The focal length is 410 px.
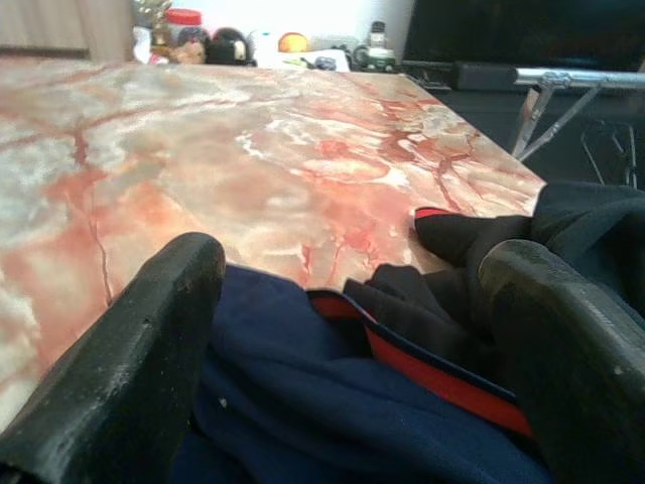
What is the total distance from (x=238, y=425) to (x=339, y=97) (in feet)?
1.664

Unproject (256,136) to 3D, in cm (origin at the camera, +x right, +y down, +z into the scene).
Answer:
(-7.1, -11.3, 41.9)

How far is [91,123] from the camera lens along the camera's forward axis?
1.332 ft

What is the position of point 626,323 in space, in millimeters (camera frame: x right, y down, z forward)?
(50, 13, 66)

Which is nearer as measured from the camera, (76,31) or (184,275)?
(184,275)

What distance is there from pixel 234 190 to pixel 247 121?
161 mm

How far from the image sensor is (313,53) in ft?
3.971

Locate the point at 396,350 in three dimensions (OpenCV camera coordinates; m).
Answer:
(0.026, 0.037, 0.143)

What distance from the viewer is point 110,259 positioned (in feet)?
0.791

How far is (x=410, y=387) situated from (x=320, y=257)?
138 millimetres

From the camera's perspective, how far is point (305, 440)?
134 mm

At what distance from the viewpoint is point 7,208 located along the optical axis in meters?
0.274

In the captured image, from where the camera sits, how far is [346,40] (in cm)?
129.1

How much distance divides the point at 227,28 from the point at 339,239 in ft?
3.596

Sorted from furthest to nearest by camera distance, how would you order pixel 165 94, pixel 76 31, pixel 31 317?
pixel 76 31
pixel 165 94
pixel 31 317

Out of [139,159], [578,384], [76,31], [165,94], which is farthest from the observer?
[76,31]

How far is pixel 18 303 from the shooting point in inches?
8.19

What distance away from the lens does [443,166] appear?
1.344 feet

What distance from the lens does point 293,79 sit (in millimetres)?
612

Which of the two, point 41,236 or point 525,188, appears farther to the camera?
point 525,188

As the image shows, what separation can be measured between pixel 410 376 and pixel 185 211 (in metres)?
0.212

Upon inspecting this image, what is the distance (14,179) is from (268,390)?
0.293m

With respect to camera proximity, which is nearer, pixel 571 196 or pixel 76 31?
pixel 571 196
